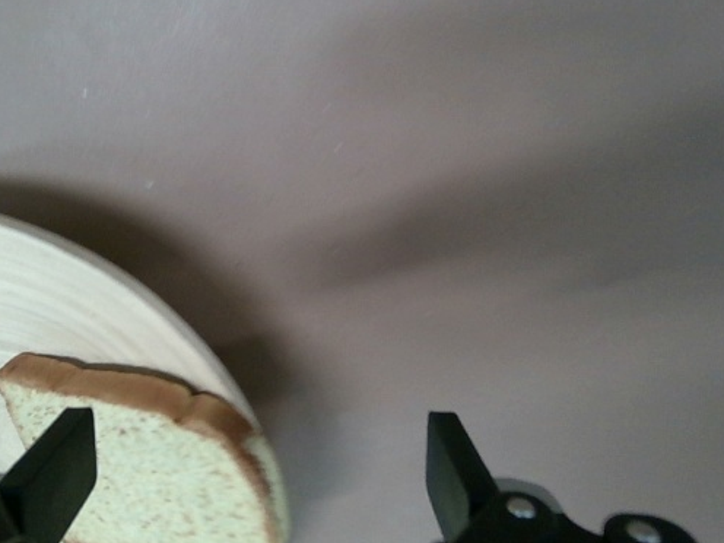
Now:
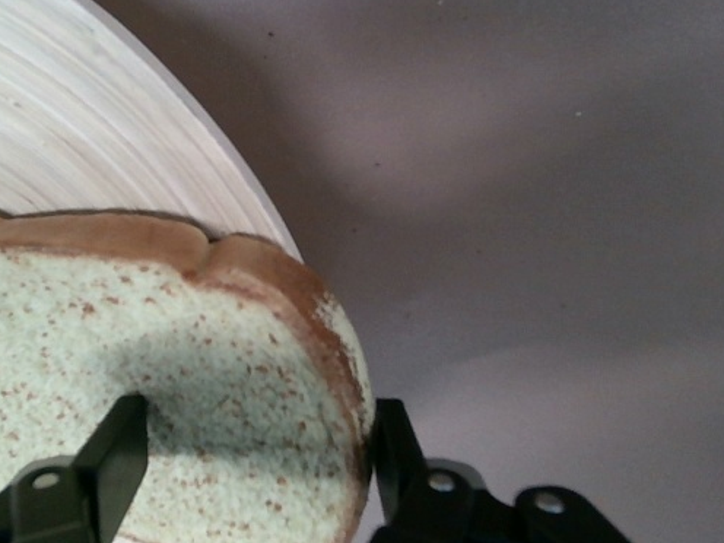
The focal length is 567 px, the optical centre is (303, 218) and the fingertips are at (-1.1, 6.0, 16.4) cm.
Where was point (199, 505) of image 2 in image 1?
out of view
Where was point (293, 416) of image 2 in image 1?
[233, 499]
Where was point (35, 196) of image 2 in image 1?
[97, 356]
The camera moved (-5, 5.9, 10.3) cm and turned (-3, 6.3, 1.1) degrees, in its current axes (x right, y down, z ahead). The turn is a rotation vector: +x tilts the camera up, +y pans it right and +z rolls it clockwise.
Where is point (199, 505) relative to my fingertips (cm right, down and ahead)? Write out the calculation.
Match in image 1: out of view, so can't triangulate
Depth ~ 15.4 cm
Right of the camera = (x - centre x) * depth / focal length = (199 - 303) * 15.4 / 567 = -2.8 cm
Down from the camera = (y - centre y) * depth / focal length = (505 - 218) * 15.4 / 567 = 7.8 cm
Offset = (right, down, depth) - fingertips = (-2.8, 7.8, 15.4) - (-1.1, 6.0, 16.4) = (-1.7, 1.8, -1.0) cm
If I closed now, would that point be between the fingertips? maybe
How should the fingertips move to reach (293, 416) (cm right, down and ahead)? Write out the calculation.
Match in image 1: (233, 499)
Lens distortion: small
Corrected for the turn = (233, 499) rotated by (3, -6.3, -1.1) degrees = (176, 470)
Parallax in x = 176 - 293 = -117 px
Pixels from centre = 176 - 303 = -127 px
Depth = (focal length * move right - pixels from centre * move ahead) / parallax = (567 * (-5) - (-127) * 10.3) / (-117) = (-2835 - (-1308.1)) / (-117) = -1526.9 / (-117) = 13.1 cm
Right of the camera = (x - centre x) * depth / focal length = (293 - 303) * 13.1 / 567 = -0.2 cm
Down from the camera = (y - centre y) * depth / focal length = (416 - 218) * 13.1 / 567 = 4.6 cm
Offset = (right, down, depth) - fingertips = (-0.2, 4.6, 13.1) - (-1.1, 6.0, 16.4) = (0.9, -1.4, -3.3) cm
If I closed now, would that point be between the fingertips? maybe
